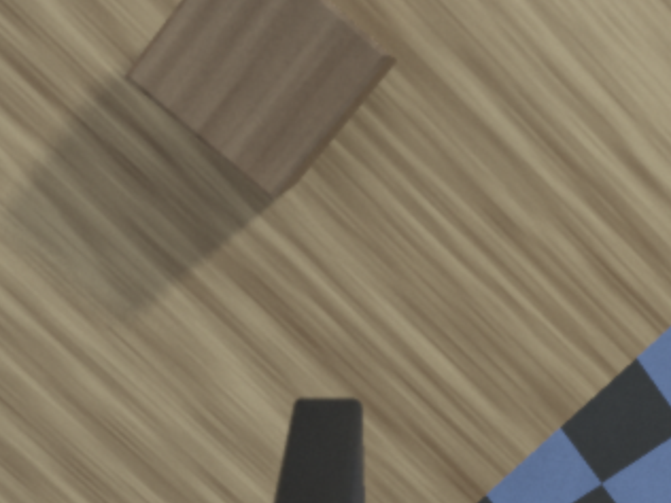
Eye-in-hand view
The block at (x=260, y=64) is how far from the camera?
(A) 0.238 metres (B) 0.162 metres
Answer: B
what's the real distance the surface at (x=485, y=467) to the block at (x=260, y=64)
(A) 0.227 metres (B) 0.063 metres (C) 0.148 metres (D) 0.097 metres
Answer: D
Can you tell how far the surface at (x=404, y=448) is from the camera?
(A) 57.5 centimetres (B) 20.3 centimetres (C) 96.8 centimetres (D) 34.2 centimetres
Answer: B
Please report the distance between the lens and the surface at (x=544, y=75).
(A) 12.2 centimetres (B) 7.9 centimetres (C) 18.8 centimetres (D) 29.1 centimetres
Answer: C
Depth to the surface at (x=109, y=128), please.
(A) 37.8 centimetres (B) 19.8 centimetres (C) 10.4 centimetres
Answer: B
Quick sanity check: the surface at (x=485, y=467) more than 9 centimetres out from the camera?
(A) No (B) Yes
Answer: B
